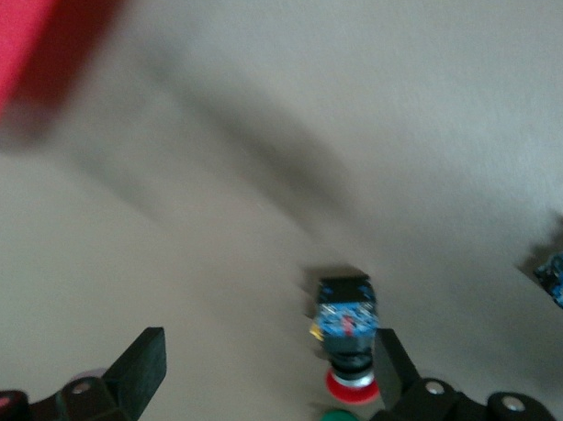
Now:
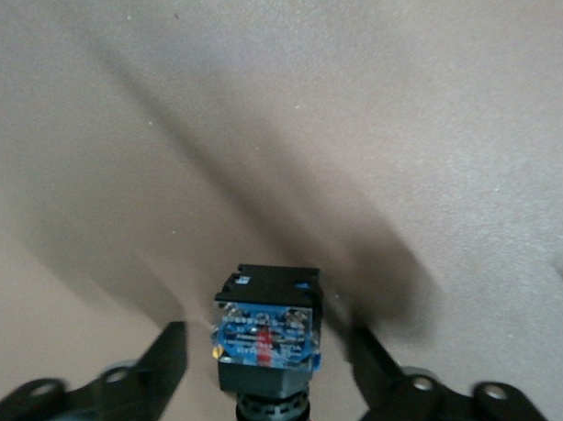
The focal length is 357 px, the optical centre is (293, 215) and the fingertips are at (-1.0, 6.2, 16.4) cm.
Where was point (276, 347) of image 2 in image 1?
[354, 325]
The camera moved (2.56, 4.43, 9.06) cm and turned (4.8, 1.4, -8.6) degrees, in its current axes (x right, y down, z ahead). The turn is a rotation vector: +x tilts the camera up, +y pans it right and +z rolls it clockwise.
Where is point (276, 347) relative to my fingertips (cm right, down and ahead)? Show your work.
In image 1: (354, 325)
Lens distortion: small
Without the rotation = (354, 325) rotated by (-4.8, -1.4, 8.6) degrees = (327, 366)
Shift in x = 327 − 276 = 51 px
Pixels from centre = 327 − 293 = 34 px
Depth = (focal length × move right − pixels from centre × move ahead) ÷ shift = (357 × 2.56 − 34 × 9.06) ÷ 51 = (913.92 − 308.04) ÷ 51 = 605.88 ÷ 51 = 11.9 cm
Right of the camera = (x − centre x) × depth ÷ focal length = (276 − 293) × 11.9 ÷ 357 = -0.6 cm
Down from the camera = (y − centre y) × depth ÷ focal length = (347 − 215) × 11.9 ÷ 357 = 4.4 cm
From the fingertips = (right, down, depth) − fingertips = (-0.6, 4.4, 11.9) − (-1.0, 6.2, 16.4) = (0.4, -1.8, -4.5) cm
Would closing now pinch that exact spot? no
